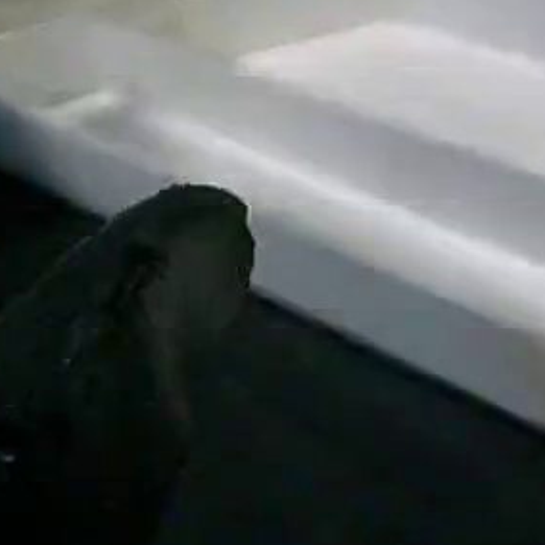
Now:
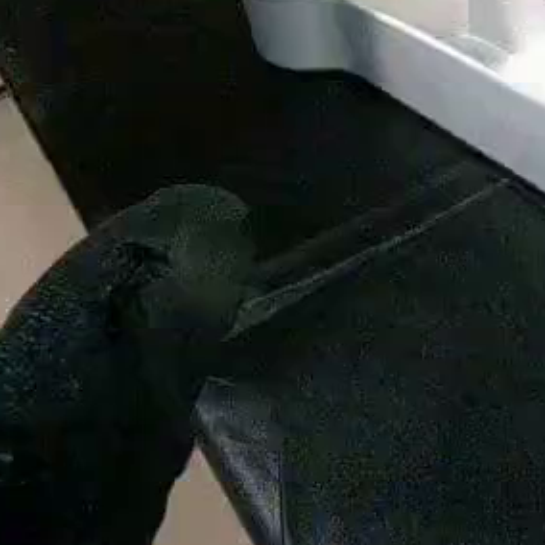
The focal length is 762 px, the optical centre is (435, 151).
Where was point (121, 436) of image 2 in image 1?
on the gripper
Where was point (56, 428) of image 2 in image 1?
on the gripper
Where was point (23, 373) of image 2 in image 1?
on the gripper
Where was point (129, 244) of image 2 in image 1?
on the gripper
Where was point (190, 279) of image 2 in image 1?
on the gripper
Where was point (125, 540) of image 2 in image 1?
on the gripper
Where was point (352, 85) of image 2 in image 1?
out of view
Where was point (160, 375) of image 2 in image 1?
on the gripper
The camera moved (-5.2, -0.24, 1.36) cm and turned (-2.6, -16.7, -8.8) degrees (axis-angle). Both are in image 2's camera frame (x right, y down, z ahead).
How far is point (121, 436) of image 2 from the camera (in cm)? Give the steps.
Match in image 1: it moves with the camera, so can't triangulate
Depth: about 6.9 cm
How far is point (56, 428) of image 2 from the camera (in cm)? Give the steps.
Match in image 1: it moves with the camera, so can't triangulate
Depth: about 6.2 cm
